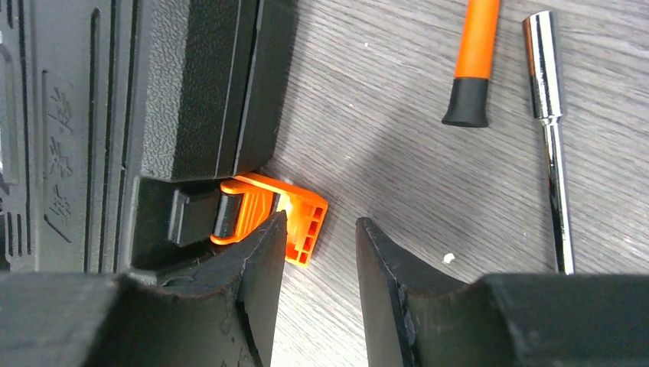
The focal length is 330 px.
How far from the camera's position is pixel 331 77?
0.497ft

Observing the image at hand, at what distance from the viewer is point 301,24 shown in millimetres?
154

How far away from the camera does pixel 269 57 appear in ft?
0.459

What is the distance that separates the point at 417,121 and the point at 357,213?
5.0 cm

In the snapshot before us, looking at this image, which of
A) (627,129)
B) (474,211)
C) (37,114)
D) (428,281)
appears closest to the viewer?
(428,281)

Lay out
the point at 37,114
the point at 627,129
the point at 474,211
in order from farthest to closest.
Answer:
the point at 37,114 > the point at 474,211 > the point at 627,129

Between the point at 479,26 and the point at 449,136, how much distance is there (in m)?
0.040

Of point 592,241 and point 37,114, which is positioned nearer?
point 592,241

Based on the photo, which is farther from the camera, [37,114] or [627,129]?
[37,114]

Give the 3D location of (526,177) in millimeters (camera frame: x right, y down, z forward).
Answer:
(73, -3, 120)

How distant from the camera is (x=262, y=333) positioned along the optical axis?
95 mm

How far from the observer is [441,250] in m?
0.139

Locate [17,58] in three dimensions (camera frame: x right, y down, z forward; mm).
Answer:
(-145, -59, 154)

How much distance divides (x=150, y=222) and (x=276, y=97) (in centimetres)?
7.7

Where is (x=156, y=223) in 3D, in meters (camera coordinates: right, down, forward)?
(-0.071, 0.016, 0.138)

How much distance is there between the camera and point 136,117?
118 mm

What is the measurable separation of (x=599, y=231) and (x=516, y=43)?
0.070 meters

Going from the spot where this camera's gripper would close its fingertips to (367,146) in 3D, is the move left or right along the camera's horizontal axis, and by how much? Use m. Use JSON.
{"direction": "right", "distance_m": 0.022}

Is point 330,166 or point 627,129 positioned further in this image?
point 330,166

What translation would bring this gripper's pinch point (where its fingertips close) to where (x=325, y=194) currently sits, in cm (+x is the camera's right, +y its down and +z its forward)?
(0.3, -1.2, 1.3)

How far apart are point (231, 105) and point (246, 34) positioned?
1.07 inches

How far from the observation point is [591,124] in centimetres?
10.8

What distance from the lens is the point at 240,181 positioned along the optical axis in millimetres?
153

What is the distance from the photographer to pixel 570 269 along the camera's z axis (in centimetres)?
11.3

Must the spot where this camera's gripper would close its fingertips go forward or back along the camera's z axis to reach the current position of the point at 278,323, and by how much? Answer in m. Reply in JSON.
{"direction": "forward", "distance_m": 0.044}

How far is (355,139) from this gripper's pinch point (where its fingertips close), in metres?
0.041

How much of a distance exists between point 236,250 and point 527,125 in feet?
0.355
